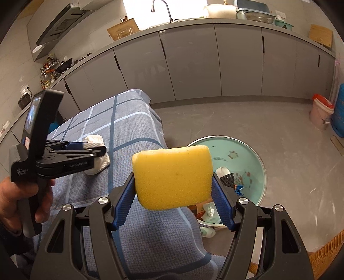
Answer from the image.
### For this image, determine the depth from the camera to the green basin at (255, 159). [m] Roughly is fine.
0.27 meters

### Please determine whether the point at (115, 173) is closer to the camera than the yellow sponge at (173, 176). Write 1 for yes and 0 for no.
0

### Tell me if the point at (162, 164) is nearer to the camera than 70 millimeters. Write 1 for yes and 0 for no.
0

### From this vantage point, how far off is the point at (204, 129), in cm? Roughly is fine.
97 centimeters

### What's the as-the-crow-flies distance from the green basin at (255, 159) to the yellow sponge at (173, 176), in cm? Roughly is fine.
26 centimeters

